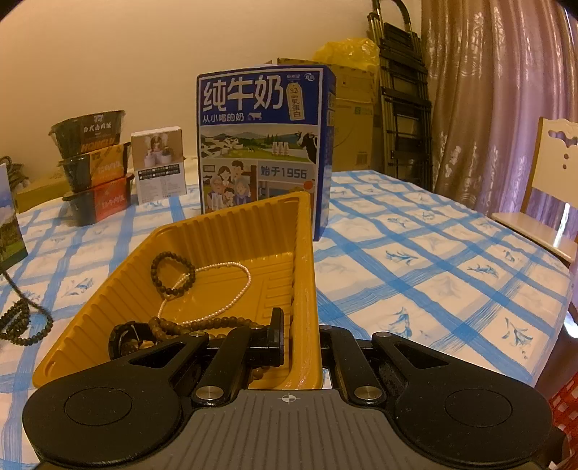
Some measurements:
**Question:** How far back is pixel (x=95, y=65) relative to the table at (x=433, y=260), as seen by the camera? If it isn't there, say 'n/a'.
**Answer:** I'd say 35.6 cm.

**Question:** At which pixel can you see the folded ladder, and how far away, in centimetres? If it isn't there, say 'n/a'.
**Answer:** (x=404, y=94), 131.3 cm

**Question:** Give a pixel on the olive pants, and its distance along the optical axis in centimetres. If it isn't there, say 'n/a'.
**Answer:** n/a

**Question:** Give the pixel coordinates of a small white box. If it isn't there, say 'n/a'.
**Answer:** (x=158, y=162)

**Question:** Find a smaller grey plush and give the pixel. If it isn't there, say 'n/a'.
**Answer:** n/a

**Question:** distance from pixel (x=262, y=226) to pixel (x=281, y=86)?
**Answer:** Roughly 21.7 cm.

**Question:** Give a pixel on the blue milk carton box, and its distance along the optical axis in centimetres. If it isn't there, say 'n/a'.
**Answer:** (x=260, y=144), 39.9 cm

